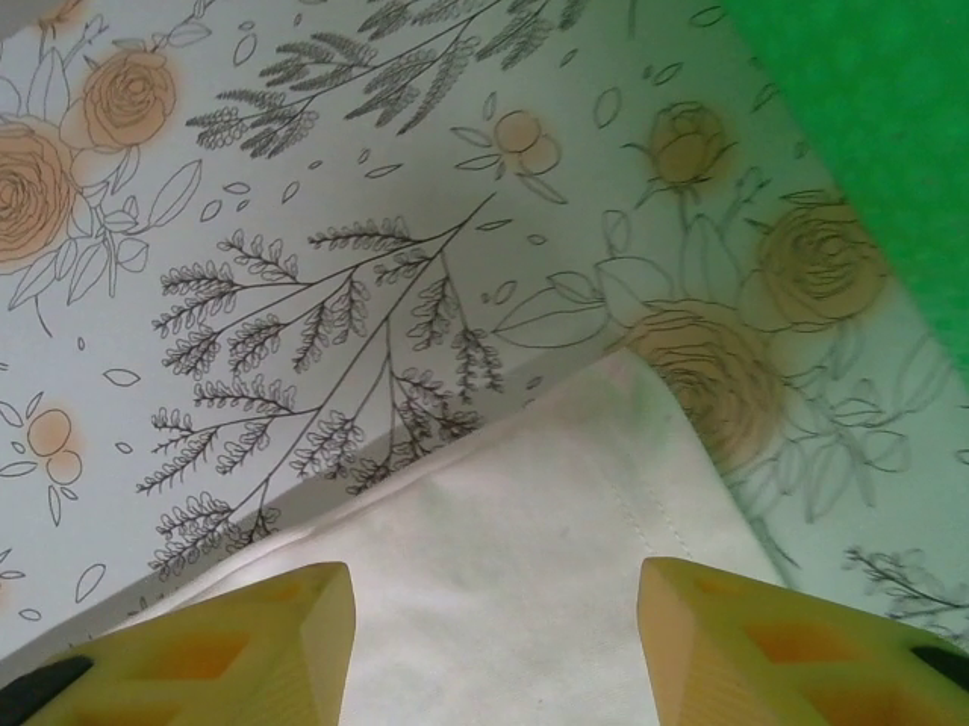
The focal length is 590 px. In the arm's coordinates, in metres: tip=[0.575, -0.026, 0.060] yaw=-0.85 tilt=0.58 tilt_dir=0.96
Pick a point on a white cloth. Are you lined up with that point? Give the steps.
White cloth: pixel (495, 555)
Where the gripper would land: (521, 542)
Gap right in the picture ≈ -0.005 m
Gap up in the picture ≈ -0.003 m
Picture right, in the arm's axes = (cos(yaw), sin(yaw)) = (cos(-0.85), sin(-0.85)) = (0.660, -0.751)
Picture up, in the arm's axes = (-sin(yaw), cos(yaw)) = (0.751, 0.660)
Move = gap right × picture right + gap up × picture up = -0.005 × (0.660, -0.751) + (-0.003) × (0.751, 0.660) = (-0.006, 0.002) m
Target = tip + move = (0.575, -0.026) + (-0.006, 0.002) = (0.569, -0.024) m
Length of the move = √((-0.006)² + 0.002²) = 0.006 m
Lined up (within 0.02 m)? 0.006 < 0.02, so yes
